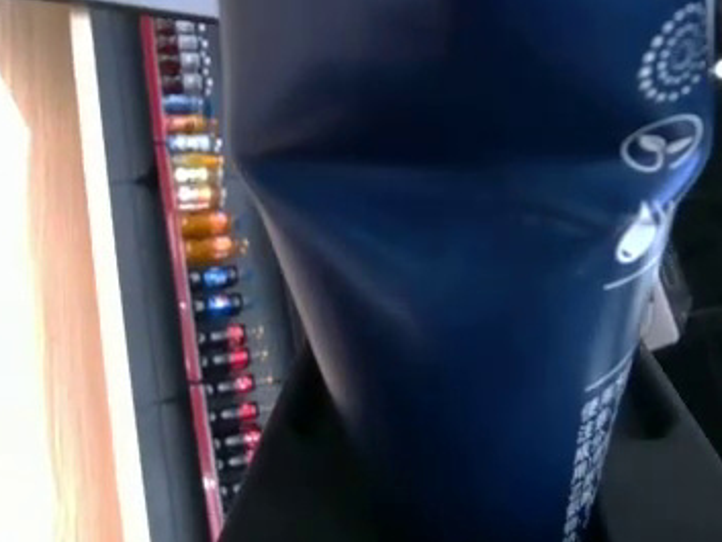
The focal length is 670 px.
Give the depth of the surface at (661, 455) relative to the camera. Give it in inches. No need to be exact. Number only. -> 3
how far away is the surface at (27, 334) from the camera in this shot
Give it in inches. No need to be exact. Number only. -> 26
What's the camera depth reading for the surface at (13, 158) in inches? No need to be exact. Number only. -> 21
What's the camera's distance to the surface at (682, 467) in inches? No need to be exact. Number only. -> 3
From the camera, how far is the surface at (520, 311) in inches? No need to be exact. Number only. -> 2
Estimate the true distance between the surface at (27, 334) and the surface at (275, 181). Give it in inches. No need to be exact. Number only. -> 27
Say the depth of the surface at (275, 181). Give it in inches. No need to be exact. Number only. -> 2
How far is the surface at (346, 70) from the surface at (661, 455) in inches? No need to be exact. Number only. -> 2
